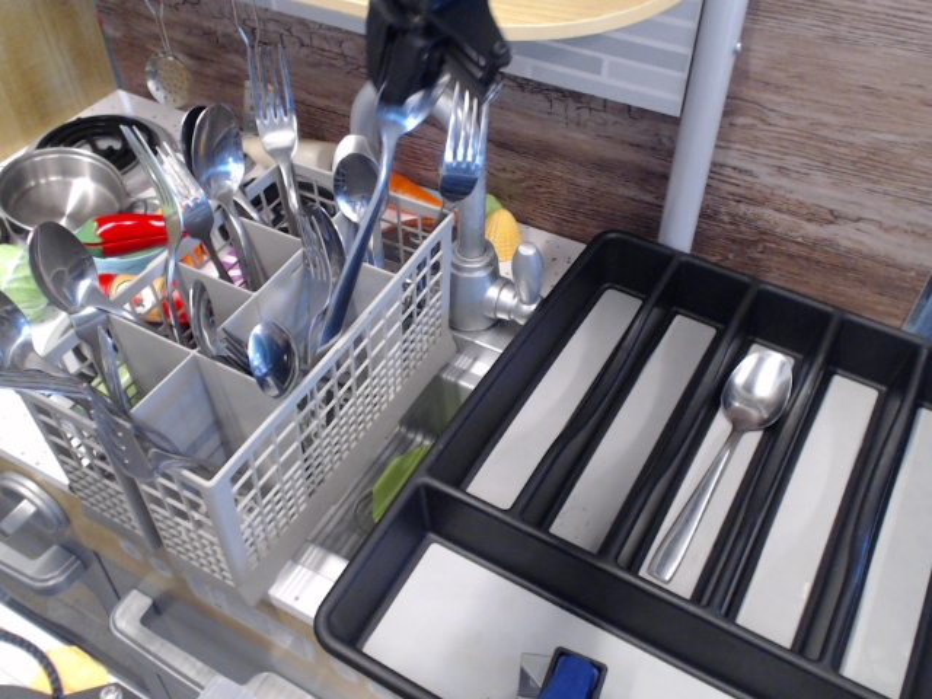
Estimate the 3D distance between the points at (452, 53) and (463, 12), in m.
0.02
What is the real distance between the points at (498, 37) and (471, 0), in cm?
2.2
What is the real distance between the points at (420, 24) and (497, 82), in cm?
4.5
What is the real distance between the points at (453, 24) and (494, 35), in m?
0.02
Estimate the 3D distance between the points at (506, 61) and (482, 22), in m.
0.02
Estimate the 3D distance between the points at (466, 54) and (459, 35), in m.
0.02
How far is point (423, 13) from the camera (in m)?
0.38
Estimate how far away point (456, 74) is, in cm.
39.8
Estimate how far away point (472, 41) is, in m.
0.38
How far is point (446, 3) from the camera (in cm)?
37.8
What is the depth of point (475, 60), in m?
0.40
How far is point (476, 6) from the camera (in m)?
0.39
